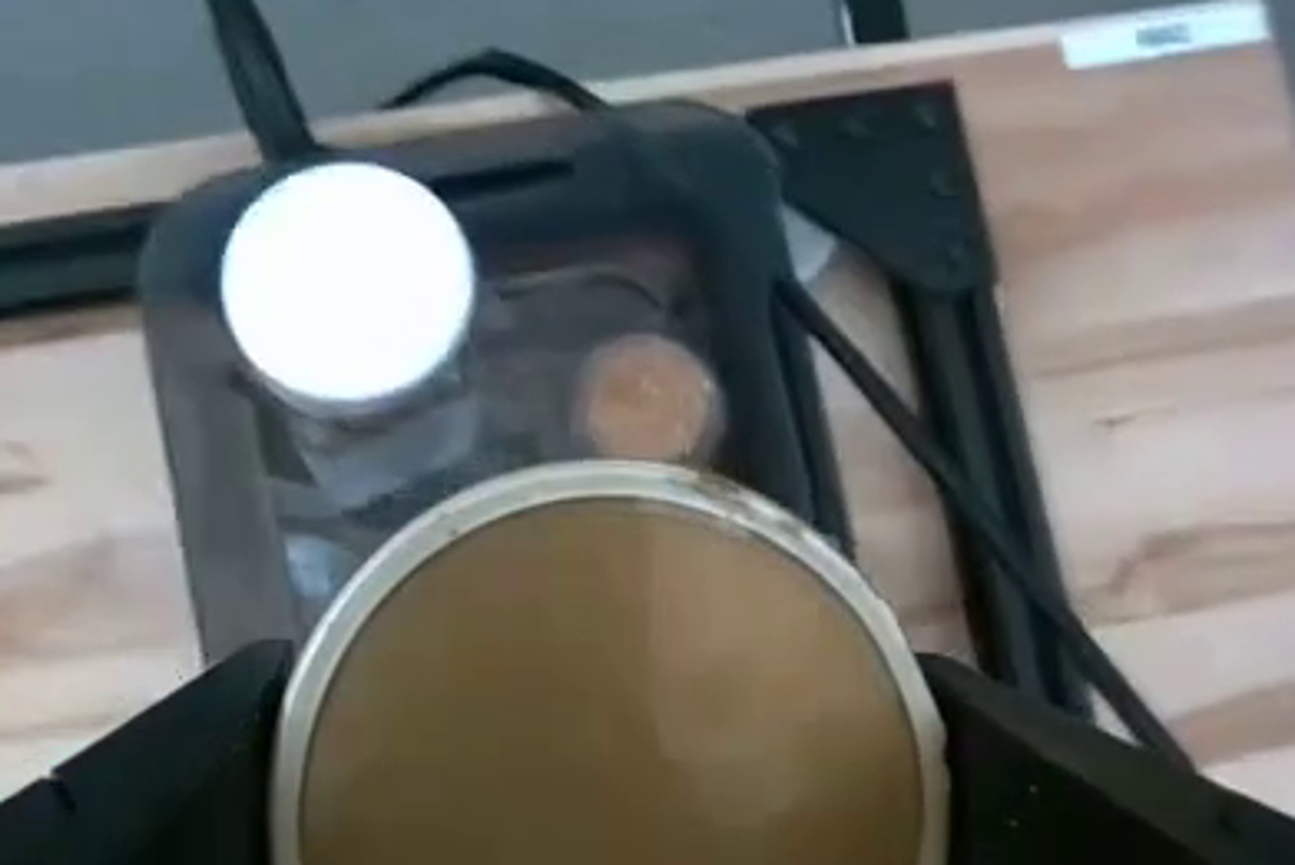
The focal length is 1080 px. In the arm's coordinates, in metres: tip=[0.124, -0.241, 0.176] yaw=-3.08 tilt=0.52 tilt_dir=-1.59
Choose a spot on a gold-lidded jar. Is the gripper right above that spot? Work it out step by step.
Gold-lidded jar: pixel (614, 793)
Where the gripper would land: (605, 694)
Gap right in the image: about -0.001 m
Gap up in the image: about -0.009 m
Image right, in the arm's axes = (cos(yaw), sin(yaw)) = (cos(-3.08), sin(-3.08)) = (-0.998, -0.062)
Image up, in the arm's axes = (-sin(yaw), cos(yaw)) = (0.062, -0.998)
Move = gap right * image right + gap up * image up = -0.001 * (-0.998, -0.062) + (-0.009) * (0.062, -0.998) = (0.000, 0.009) m
Goal = tip + move = (0.124, -0.241) + (0.000, 0.009) = (0.124, -0.232) m
Distance to move = sqrt(0.000^2 + 0.009^2) = 0.009 m
Lined up (within 0.02 m)? 0.009 < 0.02, so yes
